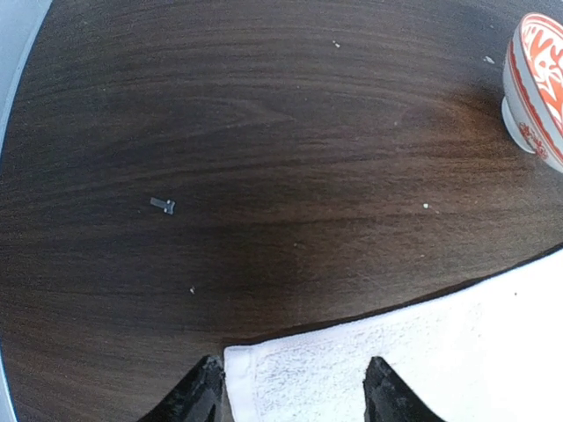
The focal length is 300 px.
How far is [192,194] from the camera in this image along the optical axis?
14.3 centimetres

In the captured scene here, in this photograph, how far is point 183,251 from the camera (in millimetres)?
139

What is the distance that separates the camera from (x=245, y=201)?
5.68 inches

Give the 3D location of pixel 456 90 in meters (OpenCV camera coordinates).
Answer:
(0.111, -0.086, 0.163)

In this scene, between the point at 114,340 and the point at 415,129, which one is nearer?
the point at 114,340

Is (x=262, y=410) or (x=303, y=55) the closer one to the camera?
(x=262, y=410)

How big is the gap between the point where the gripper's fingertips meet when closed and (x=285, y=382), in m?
0.051

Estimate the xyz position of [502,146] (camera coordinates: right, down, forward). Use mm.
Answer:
(145, -50, 161)

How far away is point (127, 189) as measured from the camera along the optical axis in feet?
0.461

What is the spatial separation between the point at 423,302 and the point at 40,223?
0.738 ft

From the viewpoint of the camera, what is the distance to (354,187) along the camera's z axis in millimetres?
149

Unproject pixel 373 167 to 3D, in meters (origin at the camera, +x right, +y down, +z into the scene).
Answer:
(0.045, -0.028, 0.151)

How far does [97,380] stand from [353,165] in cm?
18.7

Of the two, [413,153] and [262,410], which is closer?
[262,410]

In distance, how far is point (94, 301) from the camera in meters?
0.132

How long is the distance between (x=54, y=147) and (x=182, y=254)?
0.365ft

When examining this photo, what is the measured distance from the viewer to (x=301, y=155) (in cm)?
14.9

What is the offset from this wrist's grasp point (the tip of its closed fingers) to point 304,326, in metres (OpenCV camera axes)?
(0.007, -0.001, 0.046)

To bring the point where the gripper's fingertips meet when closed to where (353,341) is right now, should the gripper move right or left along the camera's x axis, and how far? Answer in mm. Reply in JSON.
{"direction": "right", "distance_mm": 32}

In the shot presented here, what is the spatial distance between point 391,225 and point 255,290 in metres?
0.077

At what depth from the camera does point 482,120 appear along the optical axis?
6.37 inches

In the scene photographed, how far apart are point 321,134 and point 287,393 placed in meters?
0.136

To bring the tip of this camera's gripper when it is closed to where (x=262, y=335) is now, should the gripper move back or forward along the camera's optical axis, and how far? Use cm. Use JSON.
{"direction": "forward", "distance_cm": 4.4}

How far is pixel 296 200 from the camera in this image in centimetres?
14.6

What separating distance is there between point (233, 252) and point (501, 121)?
0.197 metres
